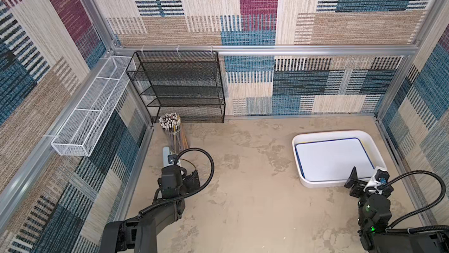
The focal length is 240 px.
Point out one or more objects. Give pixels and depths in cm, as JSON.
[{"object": "black mesh shelf rack", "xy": [188, 84], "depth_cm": 111.5}, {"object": "white wire basket", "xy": [78, 136], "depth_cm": 71.4}]
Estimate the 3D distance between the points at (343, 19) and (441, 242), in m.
0.771
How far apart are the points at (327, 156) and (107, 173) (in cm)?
88.5
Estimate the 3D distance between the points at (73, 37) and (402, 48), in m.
1.184
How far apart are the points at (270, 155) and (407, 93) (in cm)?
65.7
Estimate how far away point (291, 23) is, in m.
0.903
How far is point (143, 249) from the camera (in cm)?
44.8
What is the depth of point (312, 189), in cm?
95.8
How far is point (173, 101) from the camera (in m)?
1.184
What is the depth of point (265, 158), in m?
1.078
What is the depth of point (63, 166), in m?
0.718
